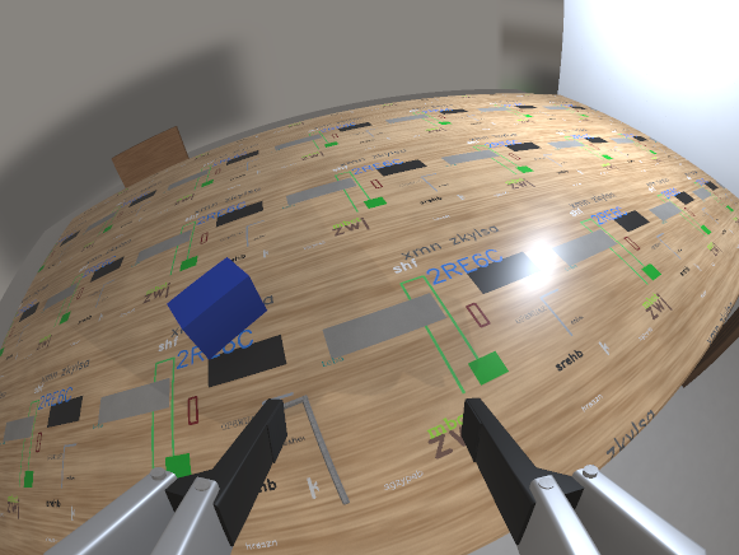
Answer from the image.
Q1. How far from the camera would you say the hex key @ (321, 444) is?
A1. 5.7 in

Q2. i need the depth for the spot at pixel (125, 318)
A2. 9.2 in

Q3. depth from camera for the spot at pixel (84, 334)
A3. 8.8 in

Q4. From this vantage point, how far off is the spot at pixel (435, 110)?
A4. 21.4 in

Q5. What's the camera depth reading for the block @ (218, 307)?
A5. 7.3 in

Q6. Need depth of the spot at pixel (316, 201) from the camera.
A6. 12.8 in

